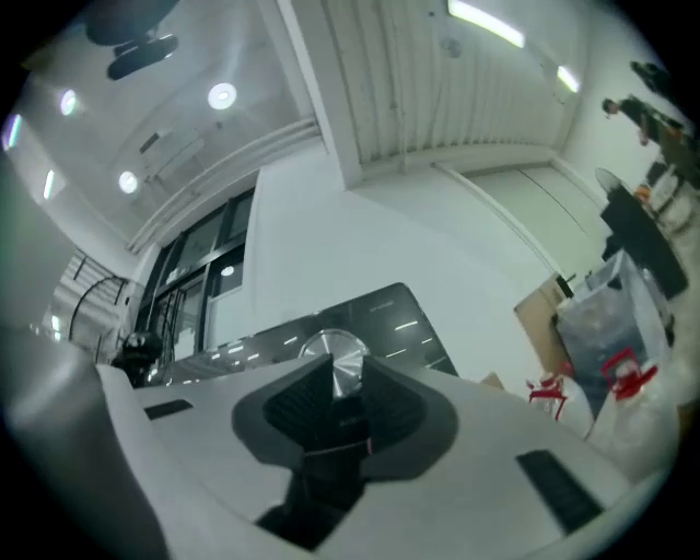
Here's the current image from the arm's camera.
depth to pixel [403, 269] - 40.7 in
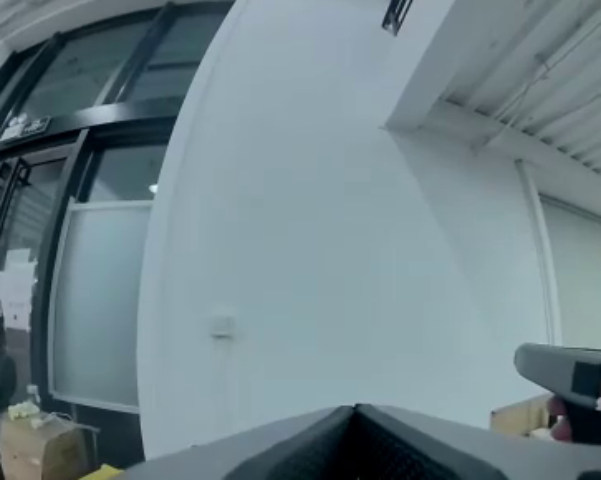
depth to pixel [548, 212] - 60.9 in
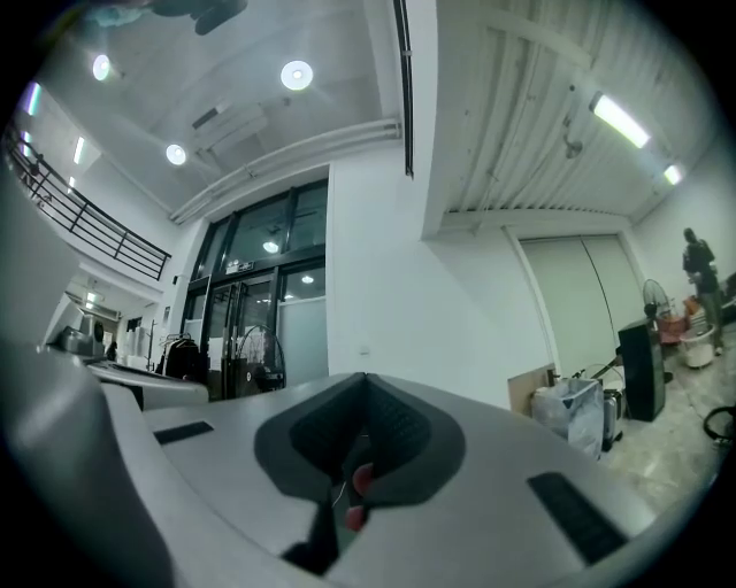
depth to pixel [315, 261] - 96.3 in
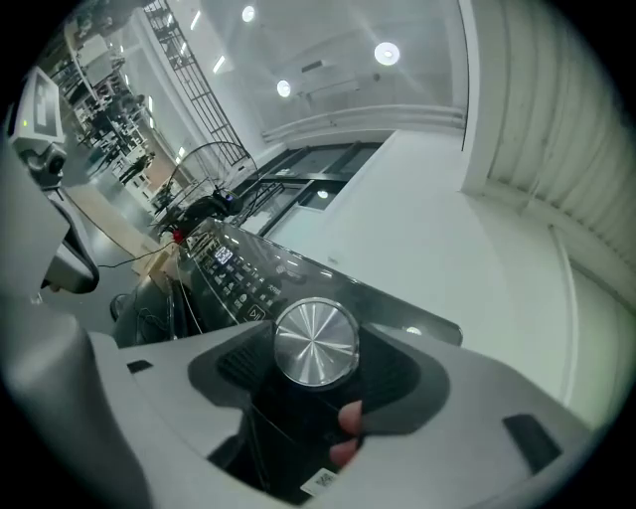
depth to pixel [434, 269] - 31.1 in
